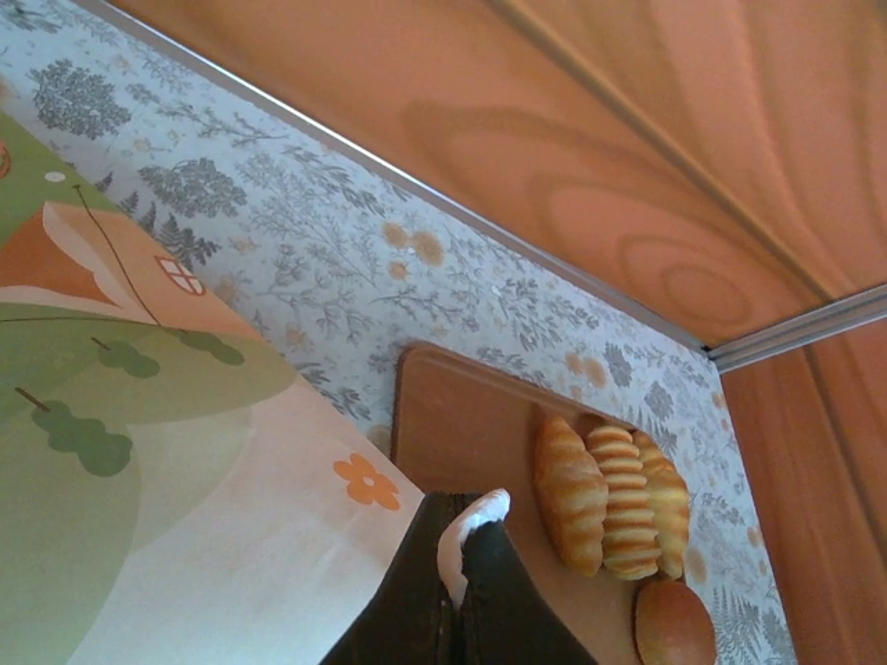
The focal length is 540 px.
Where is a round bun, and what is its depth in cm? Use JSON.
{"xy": [675, 624], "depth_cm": 48.5}
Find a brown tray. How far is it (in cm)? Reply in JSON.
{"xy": [464, 416], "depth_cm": 47.7}
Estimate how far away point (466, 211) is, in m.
0.624
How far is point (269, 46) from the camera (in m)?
0.467
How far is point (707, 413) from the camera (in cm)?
80.3
